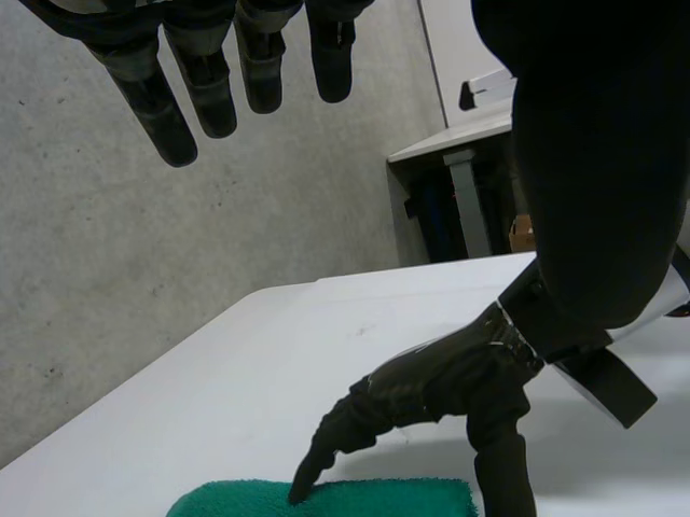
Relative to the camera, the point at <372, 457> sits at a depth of 36 cm.
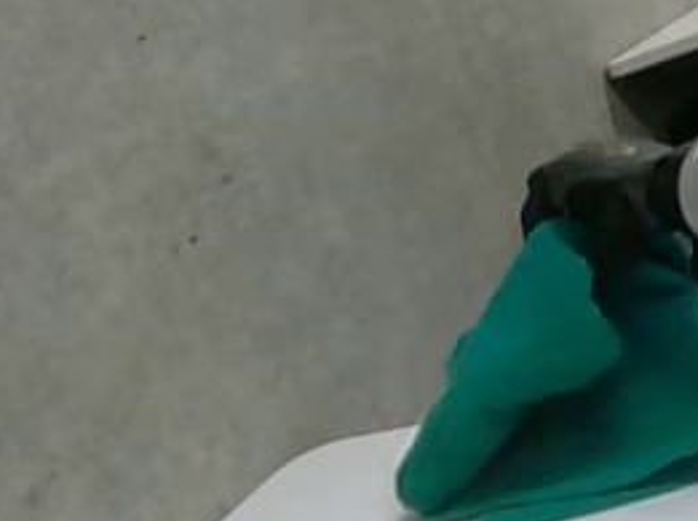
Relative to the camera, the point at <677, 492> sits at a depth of 57 cm.
